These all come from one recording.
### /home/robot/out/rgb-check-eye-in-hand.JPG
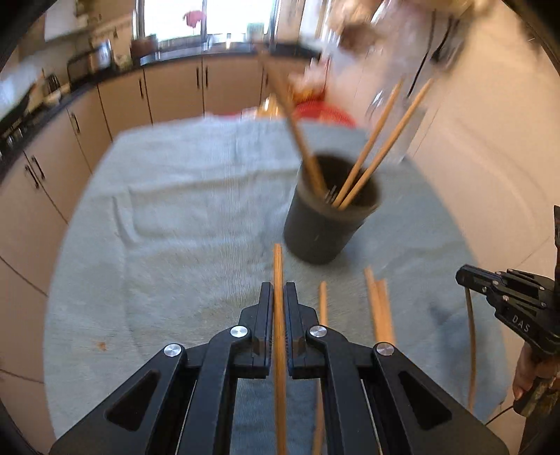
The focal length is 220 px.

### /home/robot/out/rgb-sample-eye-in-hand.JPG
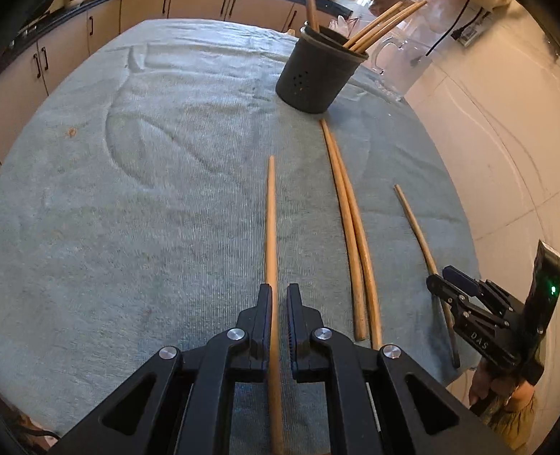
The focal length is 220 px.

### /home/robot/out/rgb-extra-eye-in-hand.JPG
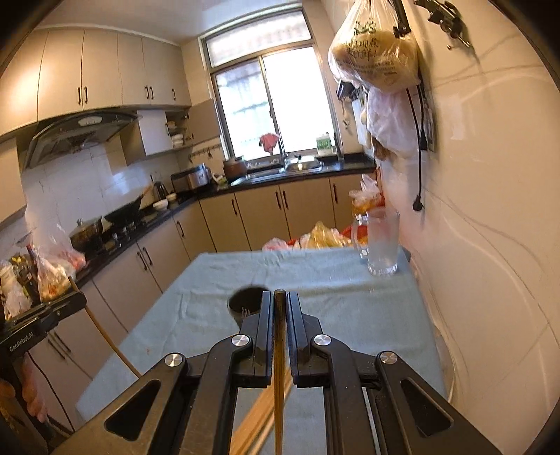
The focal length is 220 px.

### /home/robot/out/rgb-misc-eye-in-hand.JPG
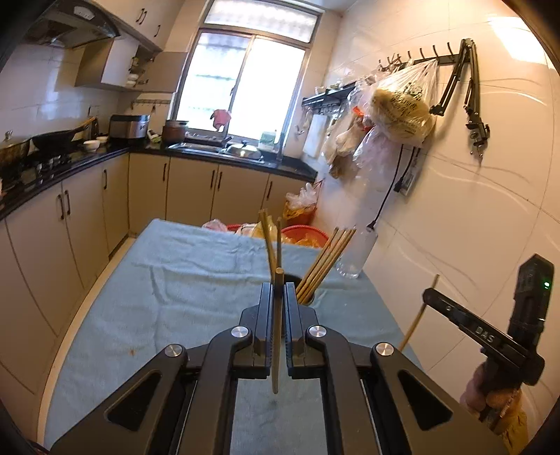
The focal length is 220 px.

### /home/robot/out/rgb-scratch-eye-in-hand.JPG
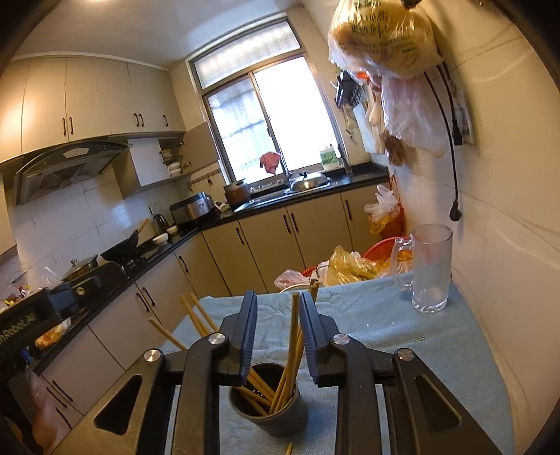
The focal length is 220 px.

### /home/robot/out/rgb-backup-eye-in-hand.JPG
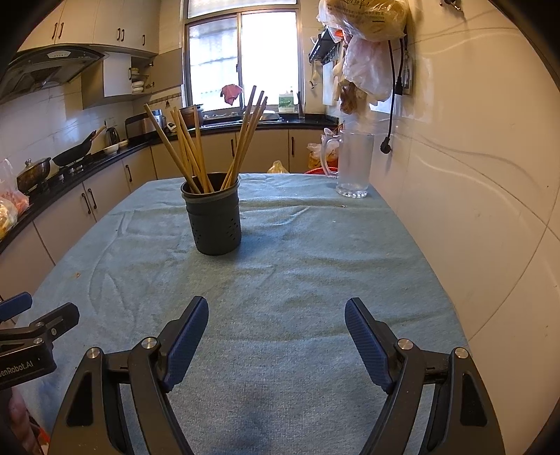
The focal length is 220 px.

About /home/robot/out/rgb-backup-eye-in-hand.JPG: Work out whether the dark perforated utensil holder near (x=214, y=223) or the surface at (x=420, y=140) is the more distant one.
the surface at (x=420, y=140)
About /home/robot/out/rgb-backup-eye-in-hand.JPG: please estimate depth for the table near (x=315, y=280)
about 26.4 cm
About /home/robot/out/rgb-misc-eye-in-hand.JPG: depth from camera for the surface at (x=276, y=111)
about 184.8 cm
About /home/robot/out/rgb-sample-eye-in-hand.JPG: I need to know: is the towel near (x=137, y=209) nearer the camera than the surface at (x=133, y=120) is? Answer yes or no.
yes
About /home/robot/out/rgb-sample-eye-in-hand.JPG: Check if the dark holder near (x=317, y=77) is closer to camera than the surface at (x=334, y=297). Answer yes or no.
no
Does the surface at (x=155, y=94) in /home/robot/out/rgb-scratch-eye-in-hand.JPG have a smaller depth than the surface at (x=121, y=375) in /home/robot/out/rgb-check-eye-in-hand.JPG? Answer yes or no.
no
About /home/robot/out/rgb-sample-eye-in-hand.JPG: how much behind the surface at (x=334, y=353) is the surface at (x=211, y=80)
about 14.9 cm
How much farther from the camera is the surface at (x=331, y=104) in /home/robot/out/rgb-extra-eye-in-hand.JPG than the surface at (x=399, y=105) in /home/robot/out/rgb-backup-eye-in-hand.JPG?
113.9 cm
